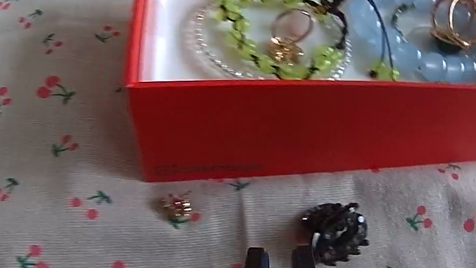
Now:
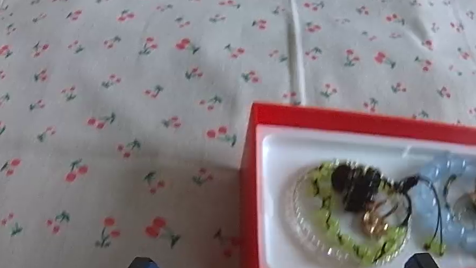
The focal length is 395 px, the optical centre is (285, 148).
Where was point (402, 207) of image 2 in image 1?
[335, 28]
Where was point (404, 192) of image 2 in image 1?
[336, 10]
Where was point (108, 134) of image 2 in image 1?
[12, 11]
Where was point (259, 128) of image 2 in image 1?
out of view
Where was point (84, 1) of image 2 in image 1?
out of view
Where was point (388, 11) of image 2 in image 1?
out of view
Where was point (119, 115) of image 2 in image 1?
out of view
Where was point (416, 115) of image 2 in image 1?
out of view
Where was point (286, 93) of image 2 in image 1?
out of view
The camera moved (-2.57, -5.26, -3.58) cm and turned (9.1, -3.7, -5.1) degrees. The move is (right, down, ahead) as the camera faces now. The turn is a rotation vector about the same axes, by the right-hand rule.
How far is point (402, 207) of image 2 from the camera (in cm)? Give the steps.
Match in image 1: (335, 28)
Lens distortion: too large to triangulate
Depth by eye ≈ 19.5 cm
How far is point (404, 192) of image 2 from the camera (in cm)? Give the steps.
Match in image 1: (336, 10)
Lens distortion: too large to triangulate
Depth by eye ≈ 19.4 cm
